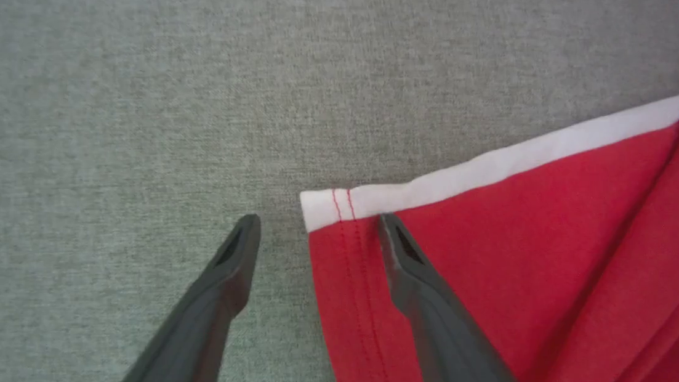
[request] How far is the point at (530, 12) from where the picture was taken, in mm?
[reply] 126 mm.
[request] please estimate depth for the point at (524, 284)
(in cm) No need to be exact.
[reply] 11 cm.
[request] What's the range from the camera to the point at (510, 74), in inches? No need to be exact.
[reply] 5 in.
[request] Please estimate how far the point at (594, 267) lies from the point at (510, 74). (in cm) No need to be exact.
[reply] 8 cm.
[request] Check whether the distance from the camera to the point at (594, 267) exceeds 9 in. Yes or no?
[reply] No.
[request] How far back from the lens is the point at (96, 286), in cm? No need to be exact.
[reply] 11 cm.
